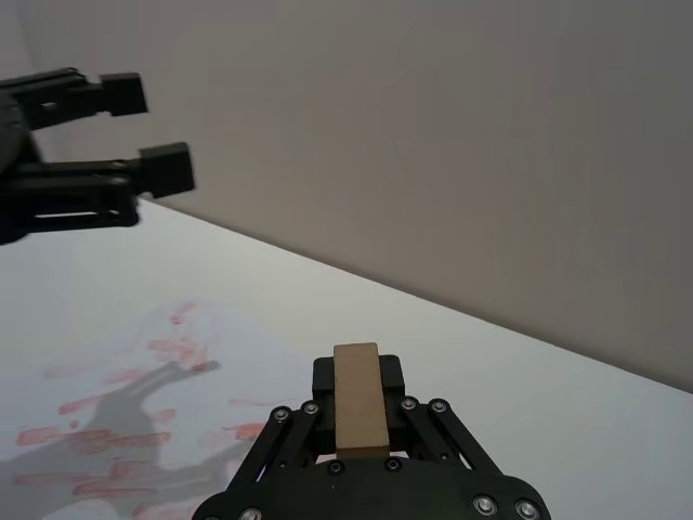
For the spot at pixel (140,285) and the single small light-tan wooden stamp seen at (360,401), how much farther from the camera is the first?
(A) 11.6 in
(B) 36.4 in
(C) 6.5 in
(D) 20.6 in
(A) 11.6 in
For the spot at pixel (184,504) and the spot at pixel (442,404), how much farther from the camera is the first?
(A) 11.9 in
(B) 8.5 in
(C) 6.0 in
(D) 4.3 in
(D) 4.3 in
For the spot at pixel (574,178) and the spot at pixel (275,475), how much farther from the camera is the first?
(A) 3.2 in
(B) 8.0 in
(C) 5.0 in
(B) 8.0 in
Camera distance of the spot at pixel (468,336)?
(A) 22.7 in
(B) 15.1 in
(B) 15.1 in
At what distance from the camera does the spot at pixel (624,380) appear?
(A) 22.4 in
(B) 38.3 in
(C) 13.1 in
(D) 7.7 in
(C) 13.1 in
